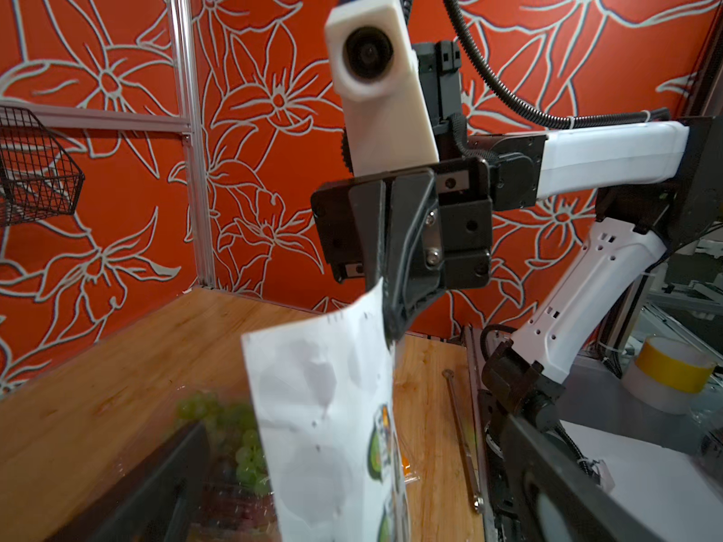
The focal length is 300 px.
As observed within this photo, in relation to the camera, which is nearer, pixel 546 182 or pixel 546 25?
pixel 546 182

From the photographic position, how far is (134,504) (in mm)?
64

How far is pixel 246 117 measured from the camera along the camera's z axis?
2.401 feet

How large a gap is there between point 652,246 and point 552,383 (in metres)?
0.184

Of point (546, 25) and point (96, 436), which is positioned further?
point (546, 25)

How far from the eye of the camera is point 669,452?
18.93 inches

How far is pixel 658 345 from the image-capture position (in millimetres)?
575

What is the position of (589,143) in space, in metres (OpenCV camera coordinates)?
(0.209, -0.111, 0.284)

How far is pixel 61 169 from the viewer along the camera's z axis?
0.494 m

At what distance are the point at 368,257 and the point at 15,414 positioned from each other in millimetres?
625

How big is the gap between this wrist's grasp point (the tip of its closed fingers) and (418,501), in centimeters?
36.9

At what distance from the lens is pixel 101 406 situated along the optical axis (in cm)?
45.9

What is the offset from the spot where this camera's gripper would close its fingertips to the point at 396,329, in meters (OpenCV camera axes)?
(0.016, -0.028, 0.018)

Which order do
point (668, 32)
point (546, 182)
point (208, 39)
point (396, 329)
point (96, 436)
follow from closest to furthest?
1. point (396, 329)
2. point (546, 182)
3. point (96, 436)
4. point (668, 32)
5. point (208, 39)

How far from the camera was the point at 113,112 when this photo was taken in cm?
54.8

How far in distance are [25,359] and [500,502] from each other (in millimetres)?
760

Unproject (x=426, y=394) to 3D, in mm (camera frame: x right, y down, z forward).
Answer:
(114, 203, 547)

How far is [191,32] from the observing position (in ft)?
2.262

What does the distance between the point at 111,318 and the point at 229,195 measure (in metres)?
0.379

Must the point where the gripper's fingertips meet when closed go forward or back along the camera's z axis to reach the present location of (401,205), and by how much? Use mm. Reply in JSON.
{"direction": "forward", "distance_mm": 50}

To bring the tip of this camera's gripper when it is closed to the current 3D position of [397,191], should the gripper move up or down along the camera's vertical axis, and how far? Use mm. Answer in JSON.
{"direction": "up", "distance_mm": 85}

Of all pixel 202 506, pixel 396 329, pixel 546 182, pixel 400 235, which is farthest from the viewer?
pixel 202 506

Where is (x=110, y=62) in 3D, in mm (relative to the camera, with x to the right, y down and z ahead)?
(-480, -372, 550)

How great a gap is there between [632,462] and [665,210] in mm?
349

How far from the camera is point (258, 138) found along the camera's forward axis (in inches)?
29.21

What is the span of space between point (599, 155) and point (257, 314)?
26.66 inches
